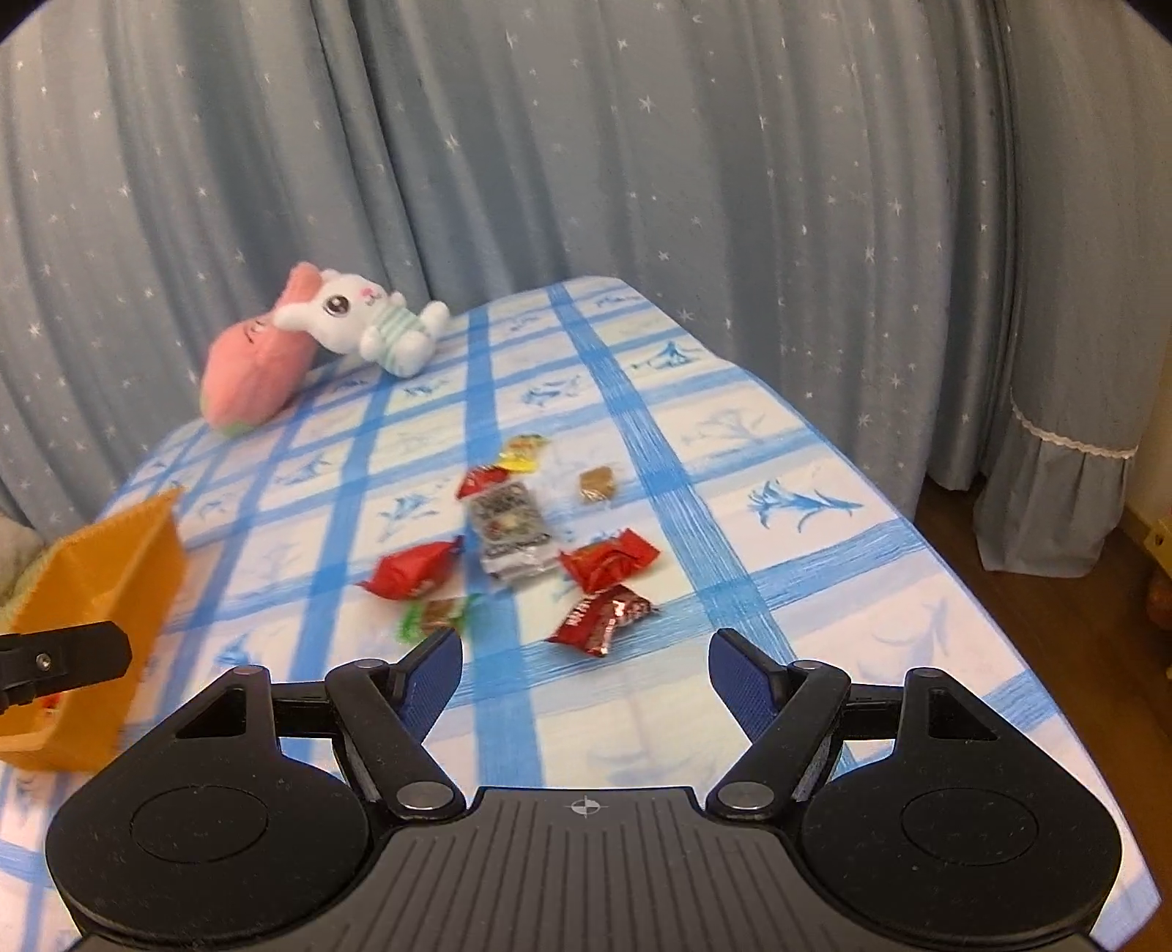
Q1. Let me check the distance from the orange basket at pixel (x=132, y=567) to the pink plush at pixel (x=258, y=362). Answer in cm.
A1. 34.9 cm

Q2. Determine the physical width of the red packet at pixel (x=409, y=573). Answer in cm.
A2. 2.7 cm

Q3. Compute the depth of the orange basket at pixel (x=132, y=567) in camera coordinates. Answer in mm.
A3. 295 mm

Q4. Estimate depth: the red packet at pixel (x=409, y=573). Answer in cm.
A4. 29.1 cm

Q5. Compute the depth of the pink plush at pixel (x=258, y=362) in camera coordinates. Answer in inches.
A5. 22.0 in

